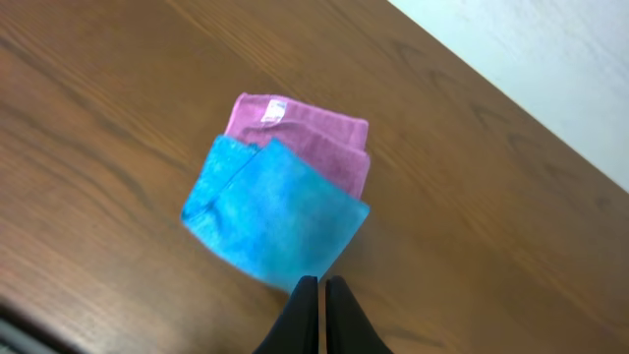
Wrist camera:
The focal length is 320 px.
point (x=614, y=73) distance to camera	563 mm
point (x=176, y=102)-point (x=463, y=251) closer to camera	point (x=176, y=102)
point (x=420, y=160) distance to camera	517 mm
